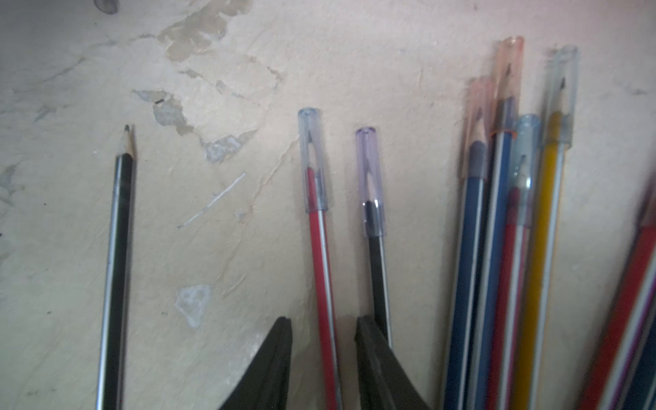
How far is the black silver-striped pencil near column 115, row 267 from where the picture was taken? approximately 11.0 cm
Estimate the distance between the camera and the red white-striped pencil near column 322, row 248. approximately 10.5 cm
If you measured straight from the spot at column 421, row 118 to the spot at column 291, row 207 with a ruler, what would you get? approximately 7.6 cm
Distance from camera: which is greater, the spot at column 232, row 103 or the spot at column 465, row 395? the spot at column 232, row 103
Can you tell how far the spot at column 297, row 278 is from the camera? approximately 10.5 cm
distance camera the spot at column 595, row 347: approximately 9.3 cm
